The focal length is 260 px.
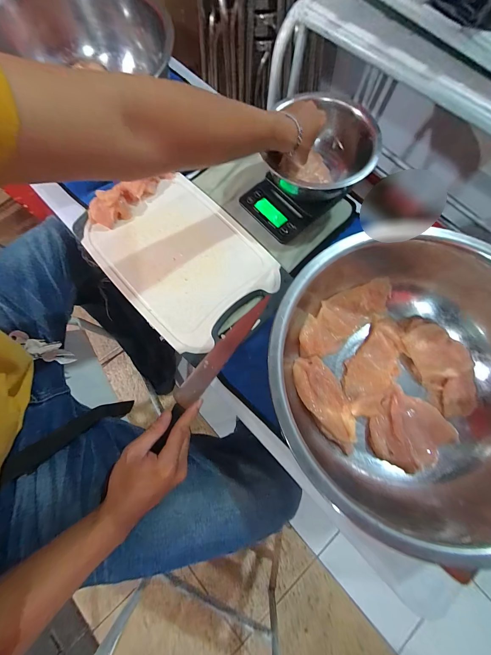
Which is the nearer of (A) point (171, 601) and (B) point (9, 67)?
(B) point (9, 67)

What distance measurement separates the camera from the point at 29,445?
1.111 feet

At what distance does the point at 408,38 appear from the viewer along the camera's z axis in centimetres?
41.2

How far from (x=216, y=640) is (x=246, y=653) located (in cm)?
10.6

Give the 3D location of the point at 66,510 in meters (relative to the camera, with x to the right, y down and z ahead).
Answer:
(-0.223, 0.228, 0.326)

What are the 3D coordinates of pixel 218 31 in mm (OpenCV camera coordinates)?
(-75, -829, 732)

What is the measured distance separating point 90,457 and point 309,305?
38.9 centimetres

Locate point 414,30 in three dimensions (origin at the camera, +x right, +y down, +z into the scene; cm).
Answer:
(26.2, -45.8, 40.4)

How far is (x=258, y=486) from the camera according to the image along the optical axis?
35.7 centimetres

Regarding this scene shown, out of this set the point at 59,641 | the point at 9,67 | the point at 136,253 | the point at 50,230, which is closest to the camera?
the point at 9,67

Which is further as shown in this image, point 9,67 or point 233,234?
point 233,234

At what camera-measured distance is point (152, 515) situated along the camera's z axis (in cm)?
33.1

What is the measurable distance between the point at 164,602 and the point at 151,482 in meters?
0.72

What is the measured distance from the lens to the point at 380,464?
0.37 metres

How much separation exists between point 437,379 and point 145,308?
0.47 meters

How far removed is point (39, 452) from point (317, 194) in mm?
577

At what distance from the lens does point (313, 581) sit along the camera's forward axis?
746 mm

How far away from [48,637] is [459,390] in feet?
4.49

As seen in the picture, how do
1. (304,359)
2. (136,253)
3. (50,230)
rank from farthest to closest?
1. (50,230)
2. (136,253)
3. (304,359)

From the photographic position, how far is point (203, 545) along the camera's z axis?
33.5cm

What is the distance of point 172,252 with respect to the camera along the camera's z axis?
468 mm

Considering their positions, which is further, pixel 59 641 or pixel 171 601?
pixel 59 641

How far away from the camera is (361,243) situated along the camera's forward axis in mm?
343
